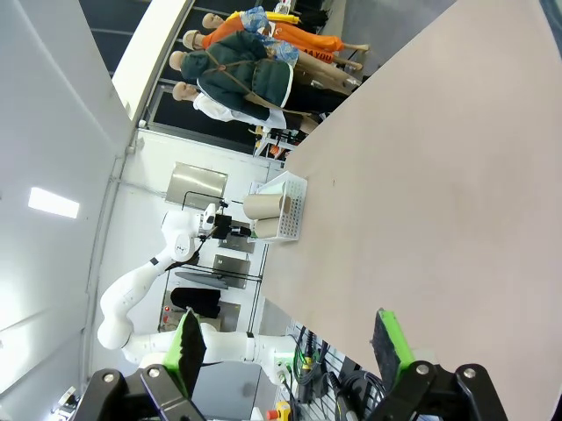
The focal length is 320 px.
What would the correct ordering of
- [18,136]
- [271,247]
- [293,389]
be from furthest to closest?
[18,136] → [271,247] → [293,389]

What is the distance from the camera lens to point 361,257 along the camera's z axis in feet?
1.862

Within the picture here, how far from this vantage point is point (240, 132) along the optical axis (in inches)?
176.98

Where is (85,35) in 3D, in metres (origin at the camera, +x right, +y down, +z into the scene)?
(-1.550, -1.472, 1.871)

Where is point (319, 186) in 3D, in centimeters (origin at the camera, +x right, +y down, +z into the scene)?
(10.2, -9.7, 86.7)

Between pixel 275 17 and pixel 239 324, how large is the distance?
3840 millimetres

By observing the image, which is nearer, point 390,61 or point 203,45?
point 390,61

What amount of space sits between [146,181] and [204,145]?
97.2 cm

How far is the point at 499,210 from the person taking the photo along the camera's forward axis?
0.945 ft

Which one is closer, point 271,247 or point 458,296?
point 458,296

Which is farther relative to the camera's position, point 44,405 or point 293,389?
point 44,405

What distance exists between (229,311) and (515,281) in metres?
4.358

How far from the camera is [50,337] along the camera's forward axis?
2.637 m

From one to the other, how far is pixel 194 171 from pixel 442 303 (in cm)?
434.0

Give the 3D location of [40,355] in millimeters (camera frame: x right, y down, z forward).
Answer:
(-2495, 1386, 2416)

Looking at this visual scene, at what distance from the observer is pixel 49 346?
103.91 inches

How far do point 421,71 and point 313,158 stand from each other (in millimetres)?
521

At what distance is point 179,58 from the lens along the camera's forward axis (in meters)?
1.985

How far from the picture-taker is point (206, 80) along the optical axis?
1.958 m

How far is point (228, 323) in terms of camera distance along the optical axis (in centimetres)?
431.9

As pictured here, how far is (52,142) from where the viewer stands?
6.736 ft

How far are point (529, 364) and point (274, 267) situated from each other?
3.175ft

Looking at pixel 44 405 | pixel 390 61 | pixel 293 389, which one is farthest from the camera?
pixel 44 405
